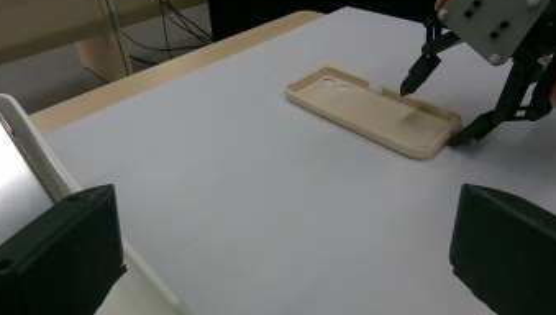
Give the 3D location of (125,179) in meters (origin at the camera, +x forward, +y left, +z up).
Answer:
(0.299, 0.132, -0.019)

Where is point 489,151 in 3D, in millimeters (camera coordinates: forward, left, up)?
(332, -191, 5)

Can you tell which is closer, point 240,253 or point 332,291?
point 332,291

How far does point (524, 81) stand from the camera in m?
0.275

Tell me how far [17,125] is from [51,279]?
201 mm

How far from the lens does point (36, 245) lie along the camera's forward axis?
60 millimetres

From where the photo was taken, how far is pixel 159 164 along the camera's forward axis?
1.036 ft

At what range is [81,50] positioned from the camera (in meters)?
1.903

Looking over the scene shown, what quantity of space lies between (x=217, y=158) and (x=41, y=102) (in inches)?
70.96

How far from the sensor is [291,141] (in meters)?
0.343

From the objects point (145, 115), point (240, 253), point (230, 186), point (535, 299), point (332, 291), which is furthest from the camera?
point (145, 115)

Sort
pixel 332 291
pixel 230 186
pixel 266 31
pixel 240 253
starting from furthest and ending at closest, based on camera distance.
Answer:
pixel 266 31, pixel 230 186, pixel 240 253, pixel 332 291

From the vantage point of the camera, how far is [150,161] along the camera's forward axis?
31.8 centimetres

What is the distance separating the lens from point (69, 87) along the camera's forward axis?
71.96 inches

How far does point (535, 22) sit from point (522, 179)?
0.128 meters

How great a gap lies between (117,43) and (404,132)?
157.2 cm

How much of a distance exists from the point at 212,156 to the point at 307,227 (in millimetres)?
116

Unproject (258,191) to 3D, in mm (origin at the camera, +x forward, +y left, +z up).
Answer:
(291, 16, -28)

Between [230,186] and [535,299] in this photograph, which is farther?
[230,186]

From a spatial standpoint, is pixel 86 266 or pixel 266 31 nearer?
pixel 86 266

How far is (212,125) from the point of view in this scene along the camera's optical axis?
1.196ft

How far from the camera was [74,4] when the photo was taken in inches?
55.03

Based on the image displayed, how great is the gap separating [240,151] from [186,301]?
153mm
